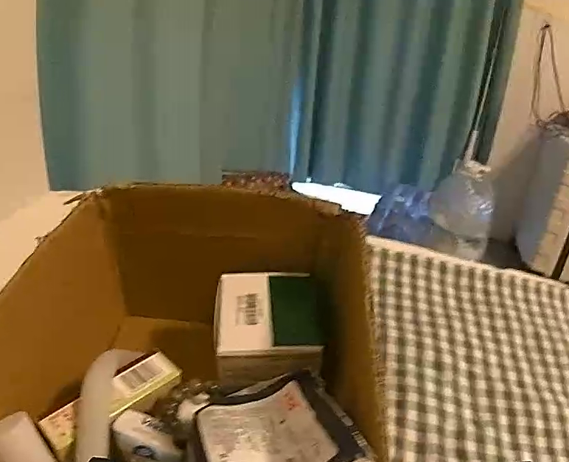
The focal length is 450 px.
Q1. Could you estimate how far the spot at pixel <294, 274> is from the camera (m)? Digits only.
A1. 0.37

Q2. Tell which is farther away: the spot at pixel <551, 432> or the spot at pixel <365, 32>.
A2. spot at pixel <365, 32>

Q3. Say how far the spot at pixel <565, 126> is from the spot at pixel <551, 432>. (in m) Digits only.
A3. 1.71

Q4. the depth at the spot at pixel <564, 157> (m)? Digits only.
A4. 1.48

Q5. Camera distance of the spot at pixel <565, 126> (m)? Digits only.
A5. 1.61

